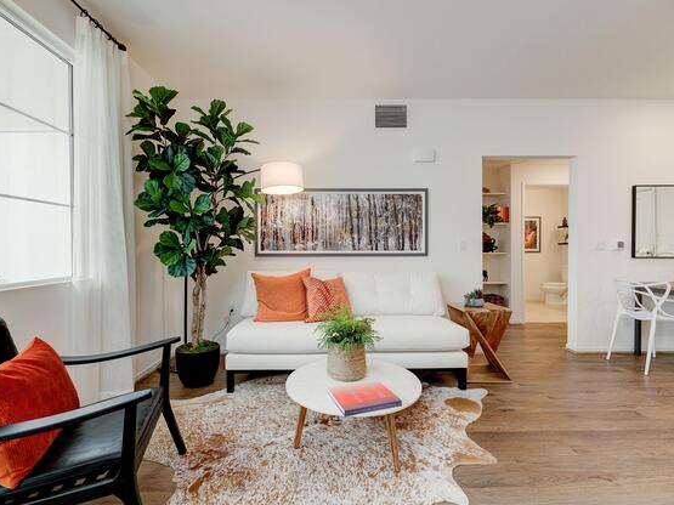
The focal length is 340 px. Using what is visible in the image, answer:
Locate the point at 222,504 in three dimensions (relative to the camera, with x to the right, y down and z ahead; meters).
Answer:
(-0.51, 1.13, 1.53)

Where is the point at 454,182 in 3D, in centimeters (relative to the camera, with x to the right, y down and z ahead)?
(125, -75, 368)

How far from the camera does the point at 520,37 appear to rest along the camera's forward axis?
2.56 m

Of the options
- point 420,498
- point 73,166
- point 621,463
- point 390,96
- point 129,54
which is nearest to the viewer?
point 420,498

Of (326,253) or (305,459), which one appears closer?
(305,459)

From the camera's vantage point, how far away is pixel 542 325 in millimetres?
4858

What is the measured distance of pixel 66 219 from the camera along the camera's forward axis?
232 cm

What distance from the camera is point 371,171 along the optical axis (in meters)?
3.66

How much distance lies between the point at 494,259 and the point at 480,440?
381 cm

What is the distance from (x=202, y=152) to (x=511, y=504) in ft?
9.63

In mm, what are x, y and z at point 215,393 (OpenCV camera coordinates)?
(-943, 1096, 2653)

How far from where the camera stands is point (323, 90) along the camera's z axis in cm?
341

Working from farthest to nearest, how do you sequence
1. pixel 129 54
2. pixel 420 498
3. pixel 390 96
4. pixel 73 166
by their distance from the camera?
pixel 390 96
pixel 129 54
pixel 73 166
pixel 420 498

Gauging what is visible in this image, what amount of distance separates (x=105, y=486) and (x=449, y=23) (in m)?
3.11

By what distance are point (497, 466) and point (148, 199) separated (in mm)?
2821

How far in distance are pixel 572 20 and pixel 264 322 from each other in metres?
3.18

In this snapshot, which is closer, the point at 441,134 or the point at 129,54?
the point at 129,54

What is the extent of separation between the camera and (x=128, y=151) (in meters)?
2.69

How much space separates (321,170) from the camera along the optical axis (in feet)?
11.9

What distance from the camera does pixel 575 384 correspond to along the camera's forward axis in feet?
9.43

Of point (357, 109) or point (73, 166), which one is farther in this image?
point (357, 109)

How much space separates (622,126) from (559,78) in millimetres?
1127

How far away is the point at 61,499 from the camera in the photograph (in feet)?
3.54
